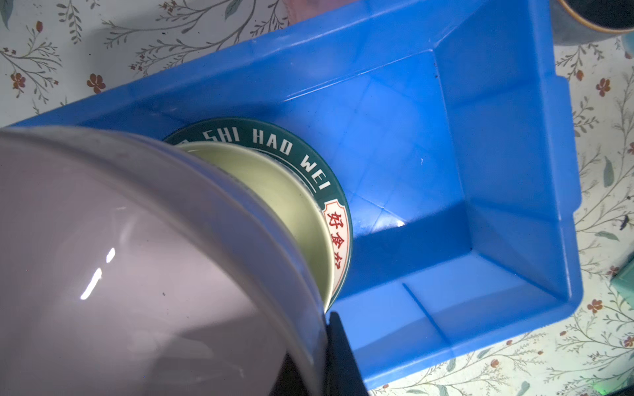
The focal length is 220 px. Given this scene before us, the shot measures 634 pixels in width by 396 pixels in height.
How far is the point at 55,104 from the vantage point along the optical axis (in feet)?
0.712

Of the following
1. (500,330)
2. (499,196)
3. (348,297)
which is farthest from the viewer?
(348,297)

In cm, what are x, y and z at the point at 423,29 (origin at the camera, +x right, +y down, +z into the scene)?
(8.1, -12.1, 17.0)

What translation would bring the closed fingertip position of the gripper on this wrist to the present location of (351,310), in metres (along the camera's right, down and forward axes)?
(0.037, 0.061, 0.145)

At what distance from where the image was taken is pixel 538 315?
6.69 inches

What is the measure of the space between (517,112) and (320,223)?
16.4 cm

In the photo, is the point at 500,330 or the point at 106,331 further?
the point at 500,330

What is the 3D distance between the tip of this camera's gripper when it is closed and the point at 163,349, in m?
0.096

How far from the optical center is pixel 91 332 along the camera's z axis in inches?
4.49

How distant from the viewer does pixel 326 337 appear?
0.249 feet

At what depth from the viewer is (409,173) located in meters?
0.239

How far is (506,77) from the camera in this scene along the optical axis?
0.163 meters

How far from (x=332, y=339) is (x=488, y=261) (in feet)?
0.786

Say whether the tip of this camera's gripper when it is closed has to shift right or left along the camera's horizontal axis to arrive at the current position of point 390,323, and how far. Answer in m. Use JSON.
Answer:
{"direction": "right", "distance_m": 0.068}

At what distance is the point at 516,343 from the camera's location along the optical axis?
289 millimetres

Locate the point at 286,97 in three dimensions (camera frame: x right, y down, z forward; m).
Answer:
(-0.030, -0.091, 0.214)

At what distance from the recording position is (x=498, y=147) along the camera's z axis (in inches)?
7.38

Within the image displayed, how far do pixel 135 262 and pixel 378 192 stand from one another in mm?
208

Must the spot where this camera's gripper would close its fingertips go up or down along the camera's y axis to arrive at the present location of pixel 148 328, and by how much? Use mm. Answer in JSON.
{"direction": "down", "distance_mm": 18}

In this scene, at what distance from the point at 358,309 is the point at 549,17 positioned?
25.7cm

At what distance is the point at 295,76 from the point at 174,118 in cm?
9.6

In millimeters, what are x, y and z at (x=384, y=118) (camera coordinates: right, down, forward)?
(69, -76, 230)

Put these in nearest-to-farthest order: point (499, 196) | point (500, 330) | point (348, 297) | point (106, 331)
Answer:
point (106, 331)
point (500, 330)
point (499, 196)
point (348, 297)

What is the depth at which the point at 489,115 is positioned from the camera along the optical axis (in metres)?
0.187

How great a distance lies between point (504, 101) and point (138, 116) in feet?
0.863

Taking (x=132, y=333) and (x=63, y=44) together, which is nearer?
(x=132, y=333)
